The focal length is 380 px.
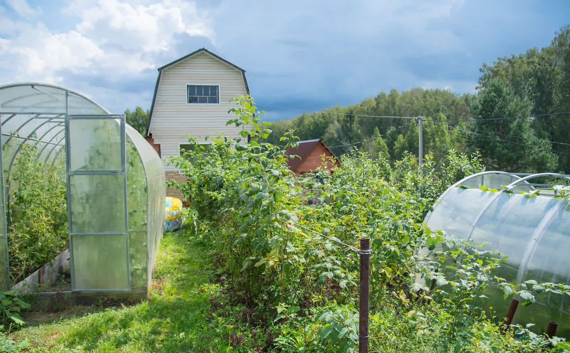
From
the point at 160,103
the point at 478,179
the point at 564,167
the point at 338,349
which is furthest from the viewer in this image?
the point at 564,167

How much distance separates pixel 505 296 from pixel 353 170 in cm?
618

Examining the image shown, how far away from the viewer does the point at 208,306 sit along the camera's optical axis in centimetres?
539

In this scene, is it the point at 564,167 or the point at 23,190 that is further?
the point at 564,167

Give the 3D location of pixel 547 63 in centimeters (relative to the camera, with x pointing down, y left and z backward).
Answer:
(-953, -2212, -3167)

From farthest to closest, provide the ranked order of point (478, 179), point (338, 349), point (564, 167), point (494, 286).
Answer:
point (564, 167), point (478, 179), point (494, 286), point (338, 349)

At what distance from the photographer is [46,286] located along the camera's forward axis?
6020 millimetres

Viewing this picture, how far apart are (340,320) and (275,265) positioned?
1.28 meters

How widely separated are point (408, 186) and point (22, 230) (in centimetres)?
723

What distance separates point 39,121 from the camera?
7.58 m

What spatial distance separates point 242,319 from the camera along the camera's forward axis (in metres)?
4.66

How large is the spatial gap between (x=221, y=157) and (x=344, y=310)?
708 cm

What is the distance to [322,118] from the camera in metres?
56.2

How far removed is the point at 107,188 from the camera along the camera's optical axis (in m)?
5.92

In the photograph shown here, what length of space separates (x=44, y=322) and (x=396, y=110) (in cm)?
4989

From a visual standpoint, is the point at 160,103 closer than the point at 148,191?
No

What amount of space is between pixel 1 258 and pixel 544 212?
7823mm

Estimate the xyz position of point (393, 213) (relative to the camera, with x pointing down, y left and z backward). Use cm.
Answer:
(40, -118, -407)

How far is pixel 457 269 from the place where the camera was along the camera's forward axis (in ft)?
11.1

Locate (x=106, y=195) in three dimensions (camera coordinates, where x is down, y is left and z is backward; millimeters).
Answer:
(295, 2816, -5918)

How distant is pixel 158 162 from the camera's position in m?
10.0

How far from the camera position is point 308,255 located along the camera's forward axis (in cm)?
423

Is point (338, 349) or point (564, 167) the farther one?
point (564, 167)
